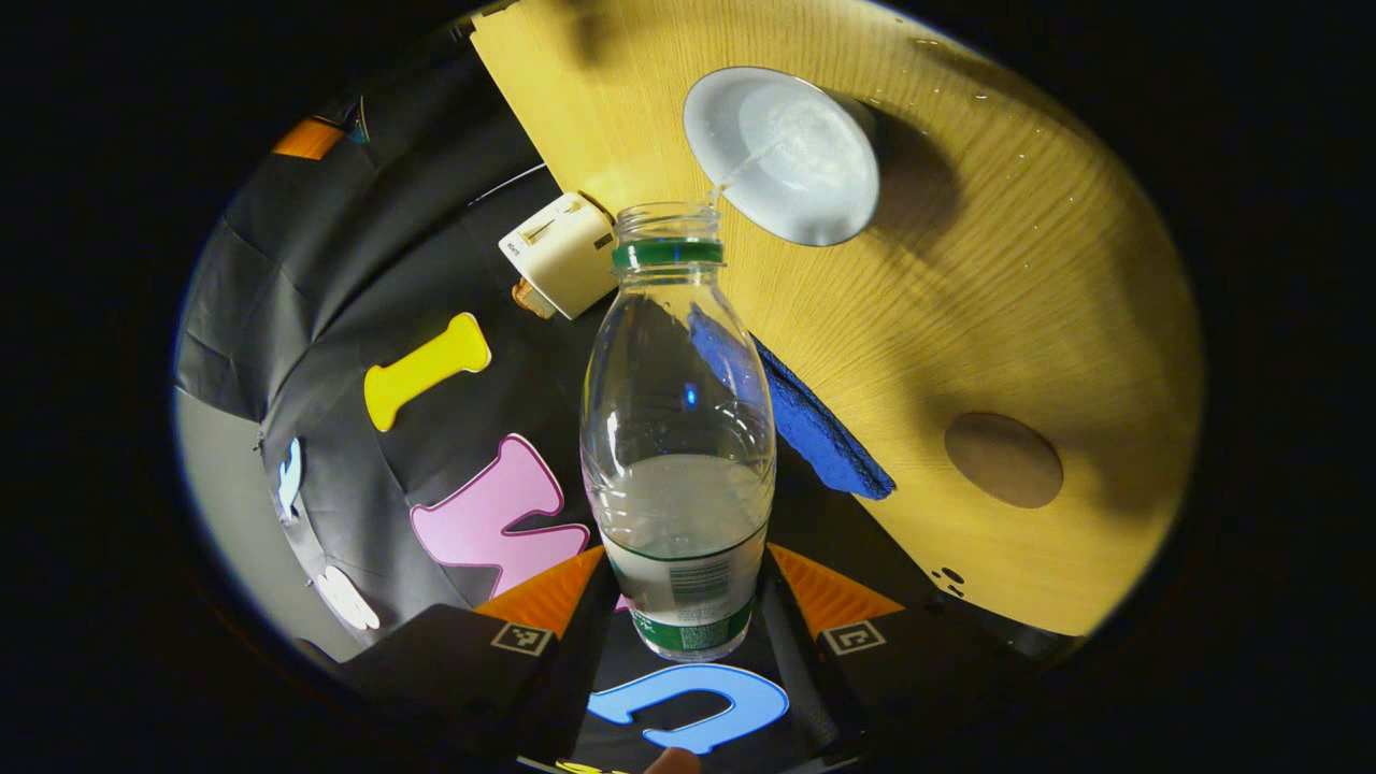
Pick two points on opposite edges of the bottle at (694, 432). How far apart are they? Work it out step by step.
Actual span ≈ 5.5 cm
Endpoints: (581, 432), (775, 432)
Span in the image = 775 − 581 = 194 px
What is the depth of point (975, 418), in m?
0.140
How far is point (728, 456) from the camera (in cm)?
9.0
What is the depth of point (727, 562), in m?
0.094
